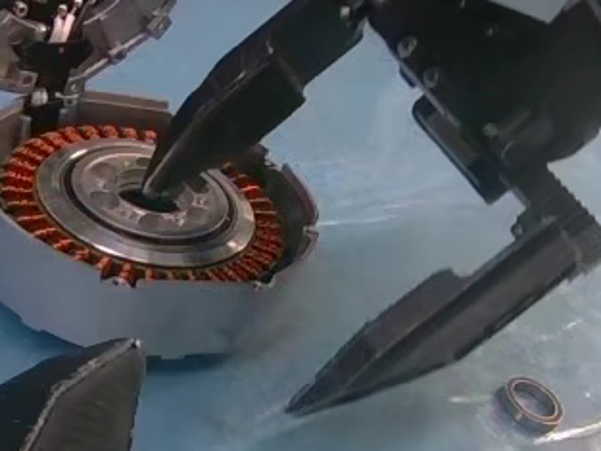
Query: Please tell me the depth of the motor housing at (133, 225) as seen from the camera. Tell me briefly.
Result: In camera coordinates, the motor housing at (133, 225) has a depth of 19.3 cm.
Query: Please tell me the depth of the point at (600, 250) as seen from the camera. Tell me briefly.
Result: In camera coordinates, the point at (600, 250) has a depth of 17.5 cm.
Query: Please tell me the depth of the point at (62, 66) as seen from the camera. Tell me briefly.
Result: In camera coordinates, the point at (62, 66) has a depth of 21.6 cm.
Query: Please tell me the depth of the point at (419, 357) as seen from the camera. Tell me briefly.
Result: In camera coordinates, the point at (419, 357) has a depth of 18.2 cm.
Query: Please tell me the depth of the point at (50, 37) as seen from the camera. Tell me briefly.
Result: In camera coordinates, the point at (50, 37) has a depth of 21.0 cm.
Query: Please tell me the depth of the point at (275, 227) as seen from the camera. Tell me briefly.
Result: In camera coordinates, the point at (275, 227) has a depth of 22.1 cm.
